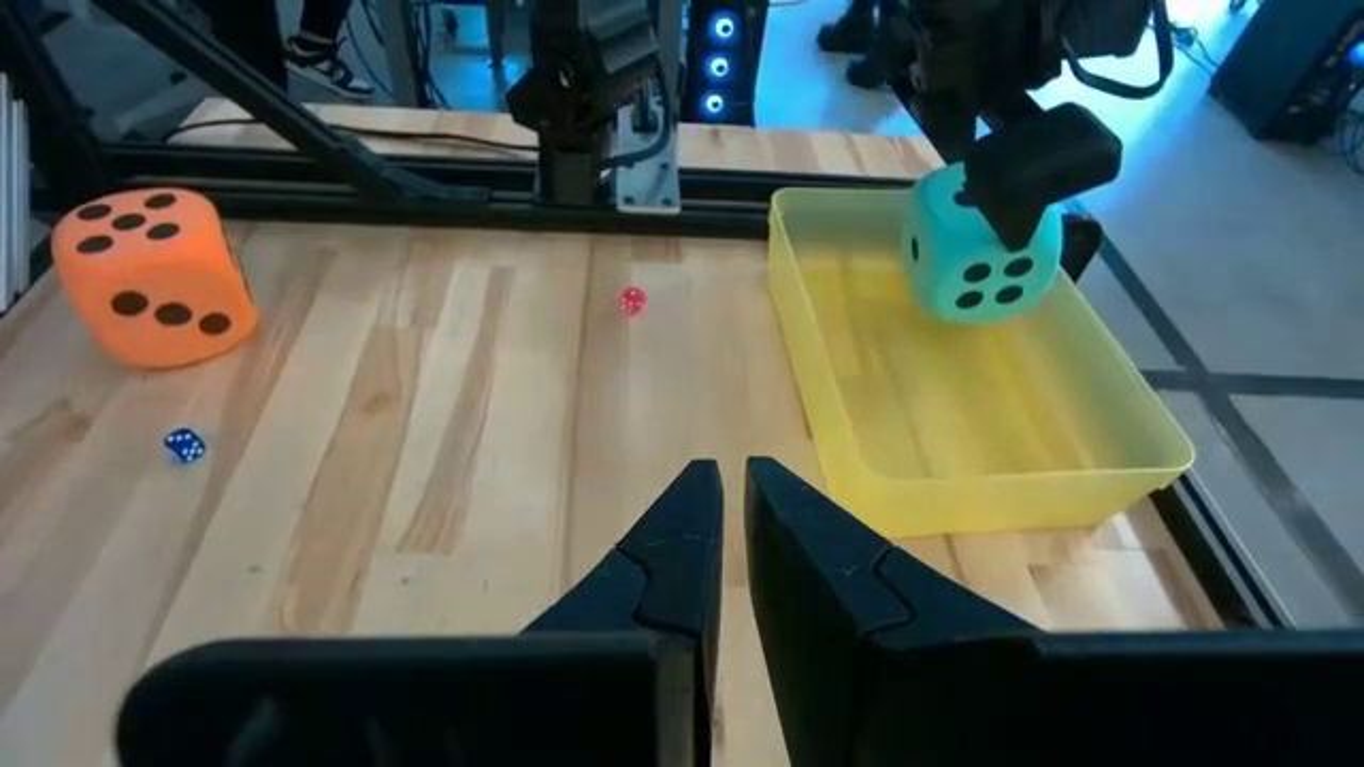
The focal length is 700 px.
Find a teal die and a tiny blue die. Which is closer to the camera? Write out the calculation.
Teal die: pixel (977, 284), depth ≈ 43.0 cm
Tiny blue die: pixel (186, 446), depth ≈ 37.8 cm
Comparison: 37.8 < 43.0
Answer: tiny blue die
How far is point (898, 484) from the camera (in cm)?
33.6
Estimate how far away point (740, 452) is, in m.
0.418
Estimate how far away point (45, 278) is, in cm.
47.1
